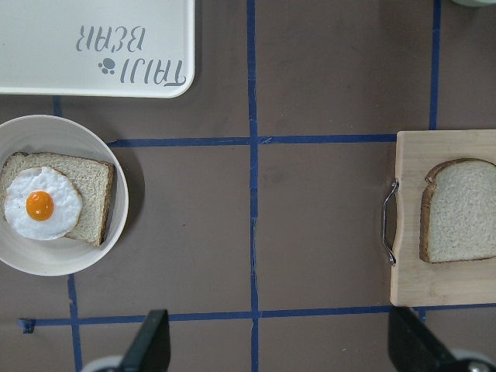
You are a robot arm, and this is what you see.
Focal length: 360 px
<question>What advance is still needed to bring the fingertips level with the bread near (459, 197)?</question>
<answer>That'd be 30.4cm.</answer>
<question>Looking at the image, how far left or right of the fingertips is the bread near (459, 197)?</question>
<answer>Close to 25.8cm to the right.</answer>
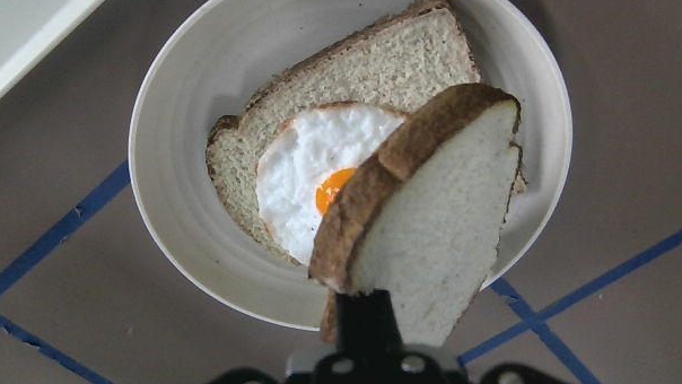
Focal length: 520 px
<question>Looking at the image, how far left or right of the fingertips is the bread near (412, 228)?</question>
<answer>Close to 1.4cm to the right.</answer>
